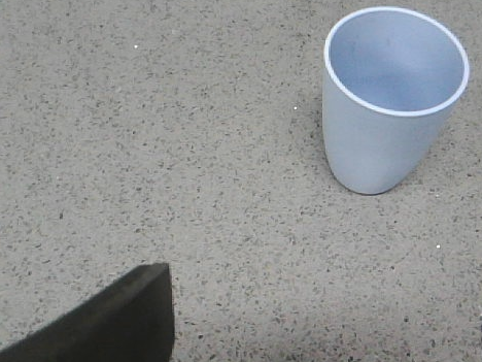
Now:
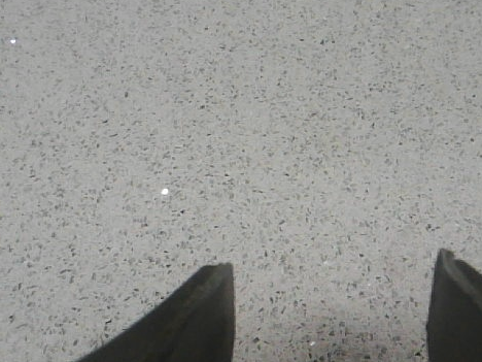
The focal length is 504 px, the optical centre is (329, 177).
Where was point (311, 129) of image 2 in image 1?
[245, 255]
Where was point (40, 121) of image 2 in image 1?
out of view
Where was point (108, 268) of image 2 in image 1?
out of view
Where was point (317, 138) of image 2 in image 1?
[250, 265]
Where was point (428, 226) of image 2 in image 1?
[351, 358]
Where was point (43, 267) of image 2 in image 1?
out of view
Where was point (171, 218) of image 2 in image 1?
hidden
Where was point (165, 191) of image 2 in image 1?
hidden
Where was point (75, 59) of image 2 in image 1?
[8, 175]
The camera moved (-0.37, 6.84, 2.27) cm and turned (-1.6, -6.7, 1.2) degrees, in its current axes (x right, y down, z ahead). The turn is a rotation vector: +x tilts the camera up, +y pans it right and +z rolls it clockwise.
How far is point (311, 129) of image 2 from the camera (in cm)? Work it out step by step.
Match in image 1: (245, 255)
Lens distortion: small
With the camera's turn undone = (245, 255) rotated by (1.6, 6.7, -1.2) degrees = (306, 241)
Disparity in y = 241 - 129 = 112 px
Pixels from centre = 241 - 177 = 64 px
Depth = (focal length × move down - pixels from centre × move ahead) / disparity = (504 × 6.84 - 64 × 2.27) / 112 = (3447.36 - 145.28) / 112 = 3302.08 / 112 = 29.5 cm
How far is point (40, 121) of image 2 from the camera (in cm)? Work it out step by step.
Match in image 1: out of view, so can't triangulate
Depth ≈ 30.2 cm
